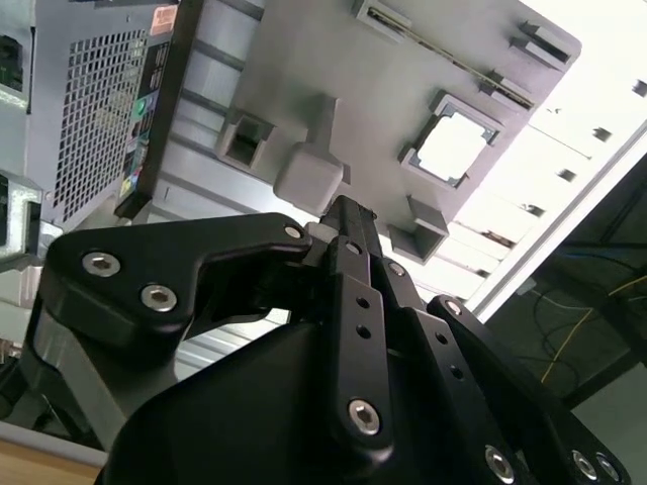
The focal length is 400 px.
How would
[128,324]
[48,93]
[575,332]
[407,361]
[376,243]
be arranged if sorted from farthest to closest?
[575,332] → [48,93] → [376,243] → [407,361] → [128,324]

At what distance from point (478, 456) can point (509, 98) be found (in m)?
0.283

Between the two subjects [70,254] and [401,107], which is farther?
[401,107]

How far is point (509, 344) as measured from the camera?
1.569 m

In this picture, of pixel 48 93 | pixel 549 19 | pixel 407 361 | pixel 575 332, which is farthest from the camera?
pixel 575 332

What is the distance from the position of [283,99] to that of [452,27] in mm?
135

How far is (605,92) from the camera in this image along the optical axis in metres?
0.309

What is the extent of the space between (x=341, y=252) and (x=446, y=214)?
27.1cm

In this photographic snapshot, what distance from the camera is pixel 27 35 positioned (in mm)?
150

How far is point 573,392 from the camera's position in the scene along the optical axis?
169.8 cm

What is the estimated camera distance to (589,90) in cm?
30.9

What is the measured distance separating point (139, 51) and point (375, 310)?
0.237 meters

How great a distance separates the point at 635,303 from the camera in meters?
1.405

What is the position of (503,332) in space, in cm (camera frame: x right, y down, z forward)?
(70.2, 35.7, 153.6)

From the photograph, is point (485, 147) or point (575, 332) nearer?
point (485, 147)

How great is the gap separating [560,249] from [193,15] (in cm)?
130.9

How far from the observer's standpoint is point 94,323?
6.7 centimetres

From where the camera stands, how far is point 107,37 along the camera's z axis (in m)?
0.204

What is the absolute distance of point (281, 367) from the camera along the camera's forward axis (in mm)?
74

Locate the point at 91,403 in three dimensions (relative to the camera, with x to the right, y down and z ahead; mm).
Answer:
(-39, 28, 67)

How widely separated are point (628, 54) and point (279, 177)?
11.25 inches

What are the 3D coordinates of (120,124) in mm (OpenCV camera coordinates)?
(-135, -78, 266)
